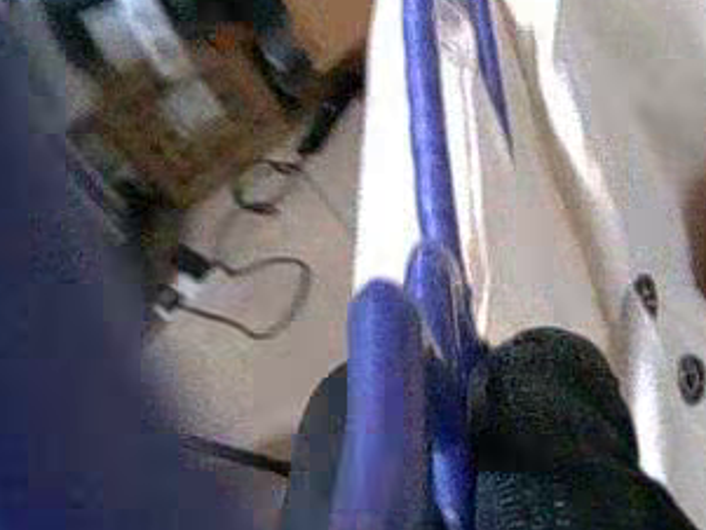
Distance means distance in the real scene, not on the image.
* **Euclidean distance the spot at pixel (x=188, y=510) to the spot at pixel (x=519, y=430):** 1.0 inches
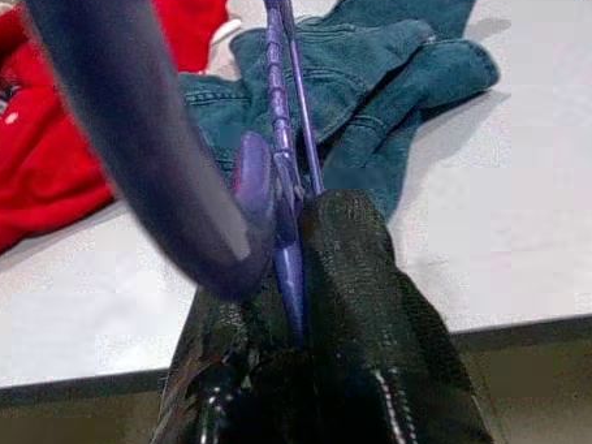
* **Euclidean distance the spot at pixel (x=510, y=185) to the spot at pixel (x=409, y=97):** 3.1 inches
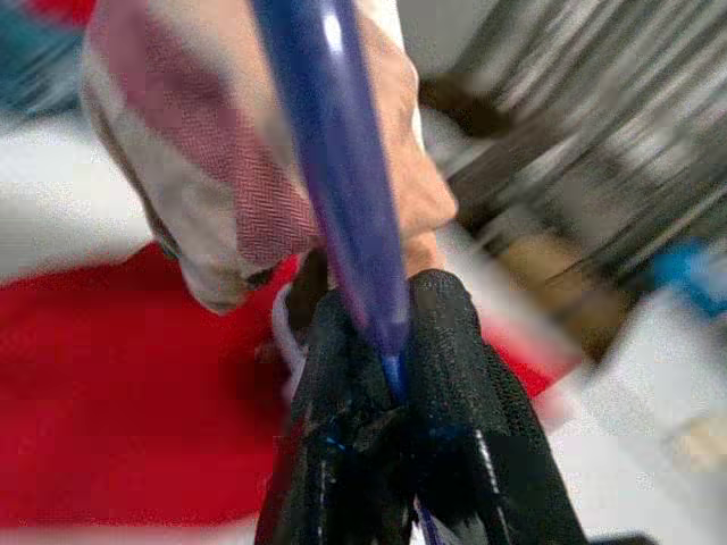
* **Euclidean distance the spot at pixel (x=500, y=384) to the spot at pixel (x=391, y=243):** 1.0 inches
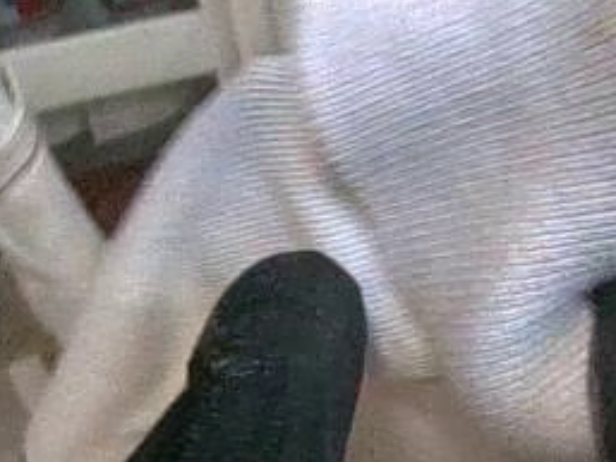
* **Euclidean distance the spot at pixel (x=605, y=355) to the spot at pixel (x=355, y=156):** 1.3 inches
